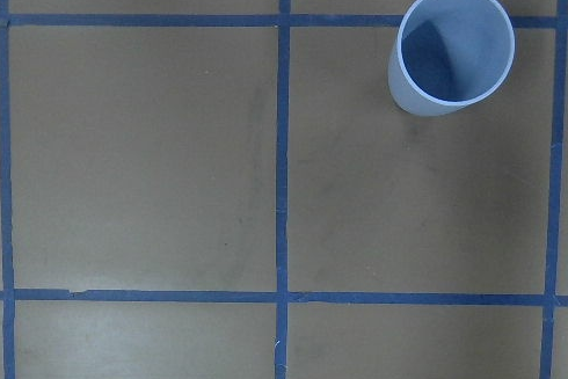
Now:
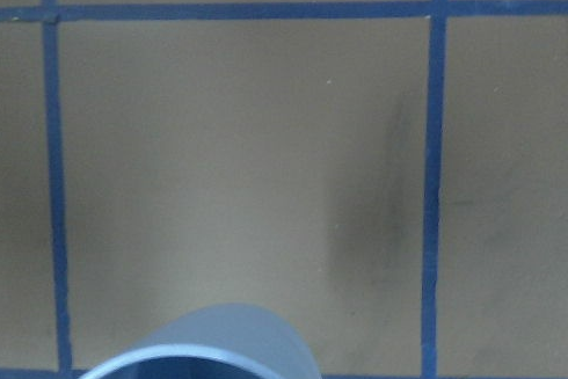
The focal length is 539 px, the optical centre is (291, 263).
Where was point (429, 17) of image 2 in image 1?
[277, 27]
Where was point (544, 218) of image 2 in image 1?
[362, 173]
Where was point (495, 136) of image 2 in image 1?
[325, 113]
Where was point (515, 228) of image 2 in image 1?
[342, 180]
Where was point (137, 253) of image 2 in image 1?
[64, 197]
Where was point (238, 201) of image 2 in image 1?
[140, 159]
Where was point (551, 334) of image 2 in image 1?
[371, 259]
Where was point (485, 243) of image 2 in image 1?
[320, 191]
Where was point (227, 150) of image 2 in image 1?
[132, 121]
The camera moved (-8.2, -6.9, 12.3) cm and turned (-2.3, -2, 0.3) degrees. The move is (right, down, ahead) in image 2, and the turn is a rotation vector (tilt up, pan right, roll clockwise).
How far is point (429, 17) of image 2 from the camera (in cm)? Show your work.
Match in image 1: (277, 27)
Lens distortion: small
Without the rotation = (277, 27) rotated by (2.3, 2, -0.3) degrees = (294, 1)
Disparity in x = 294 − 429 = -135 px
Pixels from centre = 294 − 291 = 3 px
Depth = (focal length × move right − pixels from centre × move ahead) / disparity = (539 × (-8.2) − 3 × 12.3) / (-135) = (-4419.8 − 36.9) / (-135) = -4456.7 / (-135) = 33.0 cm
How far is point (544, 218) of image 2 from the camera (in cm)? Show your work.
Match in image 1: (362, 173)
Lens distortion: small
Without the rotation = (362, 173) rotated by (2.3, 2, -0.3) degrees = (381, 150)
Disparity in x = 381 − 544 = -163 px
Pixels from centre = 381 − 291 = 90 px
Depth = (focal length × move right − pixels from centre × move ahead) / disparity = (539 × (-8.2) − 90 × 12.3) / (-163) = (-4419.8 − 1107) / (-163) = -5526.8 / (-163) = 33.9 cm
